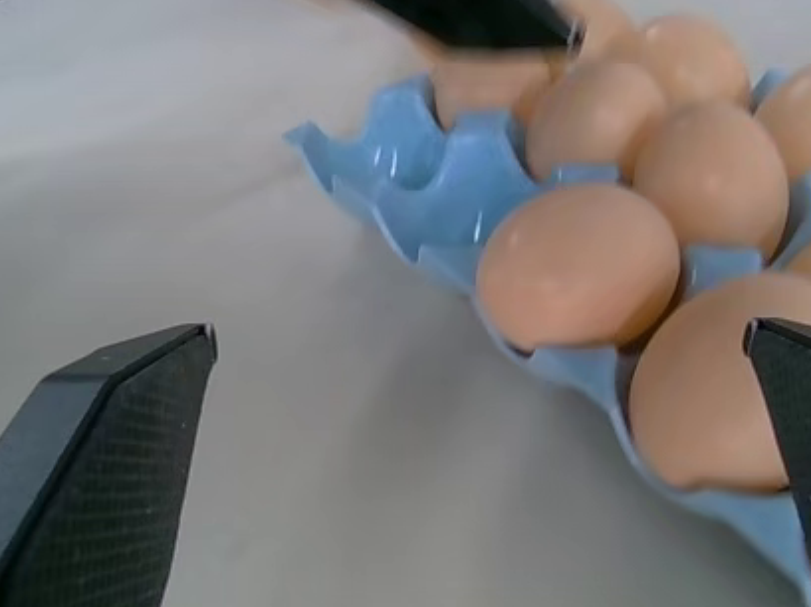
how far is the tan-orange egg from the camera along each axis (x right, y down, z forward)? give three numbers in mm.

68, -30, 202

